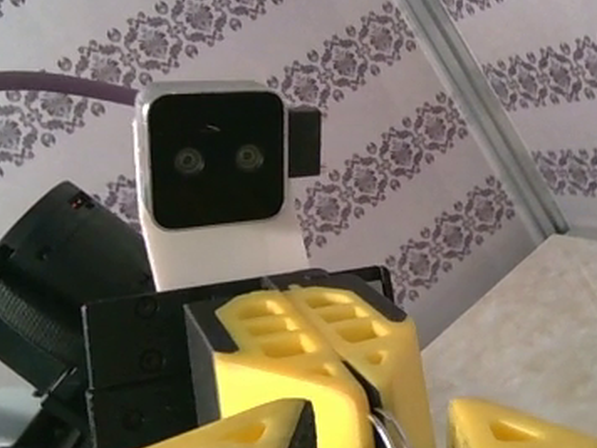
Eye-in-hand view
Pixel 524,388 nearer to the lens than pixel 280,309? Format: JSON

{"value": false}

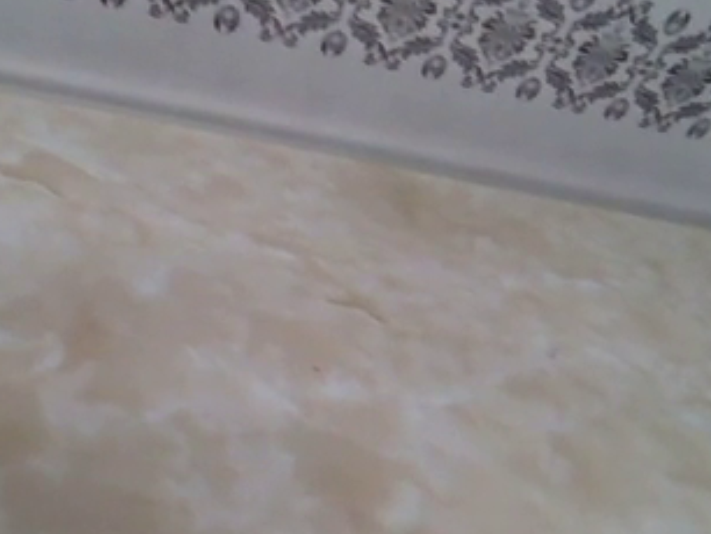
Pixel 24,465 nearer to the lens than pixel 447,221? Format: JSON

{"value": true}

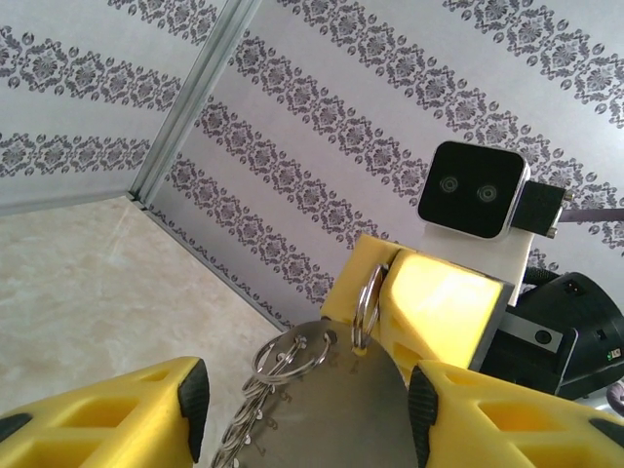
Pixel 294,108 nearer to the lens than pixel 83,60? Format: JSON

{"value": false}

